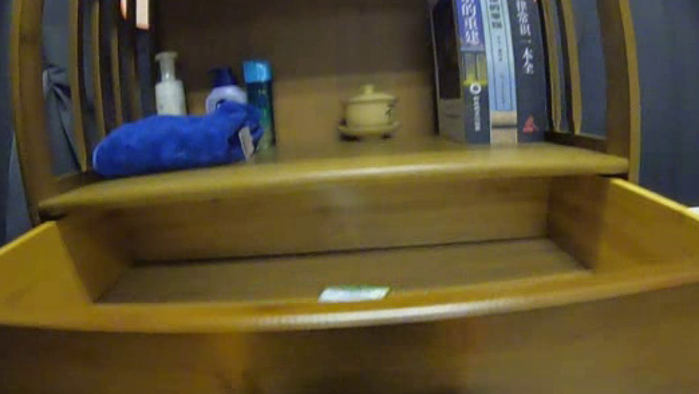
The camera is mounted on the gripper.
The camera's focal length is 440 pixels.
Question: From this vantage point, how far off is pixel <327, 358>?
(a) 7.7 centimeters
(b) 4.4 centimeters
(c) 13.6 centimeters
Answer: c

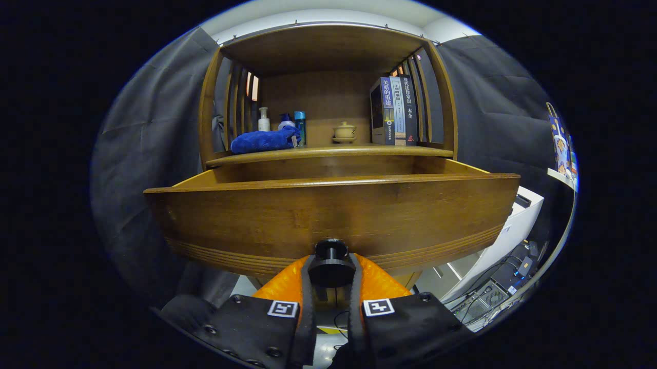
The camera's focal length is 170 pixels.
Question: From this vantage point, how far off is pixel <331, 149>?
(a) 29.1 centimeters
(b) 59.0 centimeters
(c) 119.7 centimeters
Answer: a

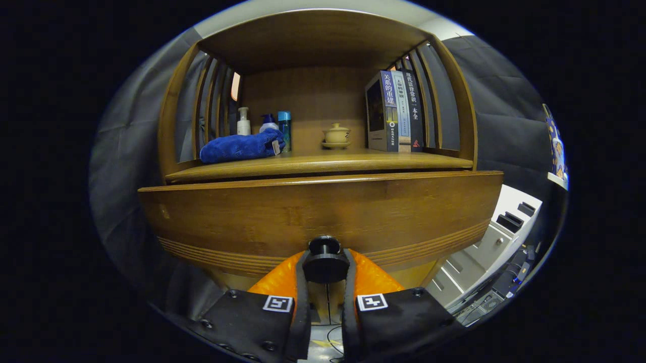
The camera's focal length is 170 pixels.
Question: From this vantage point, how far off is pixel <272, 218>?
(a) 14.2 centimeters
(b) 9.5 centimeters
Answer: a

